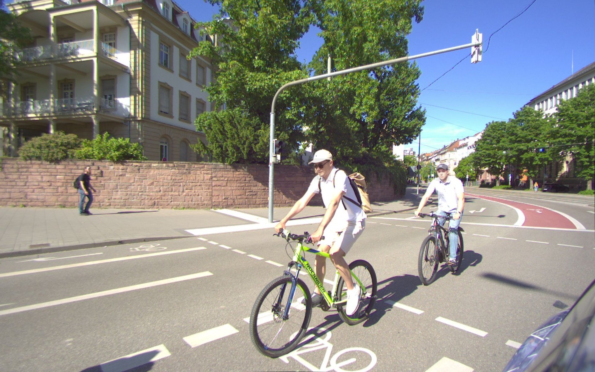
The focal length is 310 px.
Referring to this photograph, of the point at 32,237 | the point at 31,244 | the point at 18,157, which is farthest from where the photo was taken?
the point at 18,157

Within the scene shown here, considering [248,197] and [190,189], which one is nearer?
[190,189]

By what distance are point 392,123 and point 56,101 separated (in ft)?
107

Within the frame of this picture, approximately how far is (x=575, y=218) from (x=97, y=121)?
99.8 feet

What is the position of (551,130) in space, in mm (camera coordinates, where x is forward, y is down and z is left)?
(43726, -7087, -36621)

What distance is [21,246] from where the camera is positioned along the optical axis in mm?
6968

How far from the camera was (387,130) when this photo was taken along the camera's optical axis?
35251mm

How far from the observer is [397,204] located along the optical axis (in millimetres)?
20865

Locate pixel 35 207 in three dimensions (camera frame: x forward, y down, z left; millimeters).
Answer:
(14069, 1094, 11801)

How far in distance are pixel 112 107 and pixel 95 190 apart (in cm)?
1640

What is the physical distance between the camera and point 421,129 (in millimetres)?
33532

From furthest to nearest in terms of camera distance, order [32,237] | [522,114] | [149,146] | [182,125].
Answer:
1. [522,114]
2. [182,125]
3. [149,146]
4. [32,237]

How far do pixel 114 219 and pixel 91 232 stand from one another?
247cm

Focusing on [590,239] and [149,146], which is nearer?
[590,239]

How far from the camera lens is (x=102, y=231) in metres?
8.82

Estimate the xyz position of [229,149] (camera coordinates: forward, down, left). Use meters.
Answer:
(15.10, -1.57, 3.13)

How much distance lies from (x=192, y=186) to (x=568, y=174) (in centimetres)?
6945

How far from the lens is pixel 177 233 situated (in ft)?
29.8

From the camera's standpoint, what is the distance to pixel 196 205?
15.6m

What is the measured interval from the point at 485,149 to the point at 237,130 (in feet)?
238

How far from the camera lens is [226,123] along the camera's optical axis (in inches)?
620

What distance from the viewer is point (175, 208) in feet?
49.7

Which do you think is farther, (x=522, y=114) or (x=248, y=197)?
(x=522, y=114)
